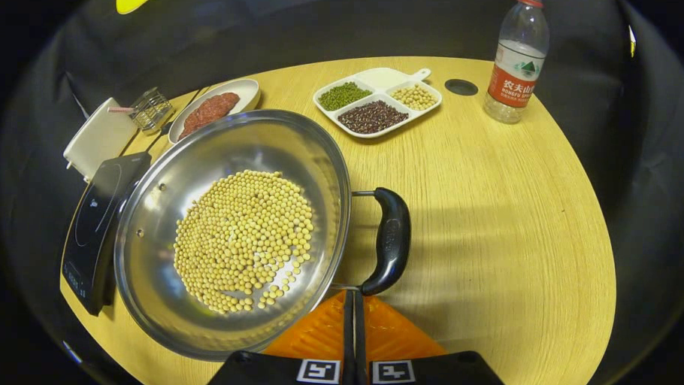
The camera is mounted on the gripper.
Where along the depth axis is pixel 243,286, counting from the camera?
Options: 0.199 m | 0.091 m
0.199 m
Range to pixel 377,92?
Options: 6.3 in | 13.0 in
13.0 in
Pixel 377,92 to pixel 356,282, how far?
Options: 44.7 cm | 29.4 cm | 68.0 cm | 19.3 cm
29.4 cm
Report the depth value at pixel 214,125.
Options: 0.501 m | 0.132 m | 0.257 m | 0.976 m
0.257 m
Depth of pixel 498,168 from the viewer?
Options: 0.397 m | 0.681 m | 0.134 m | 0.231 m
0.231 m
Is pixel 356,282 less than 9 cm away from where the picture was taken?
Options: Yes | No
No
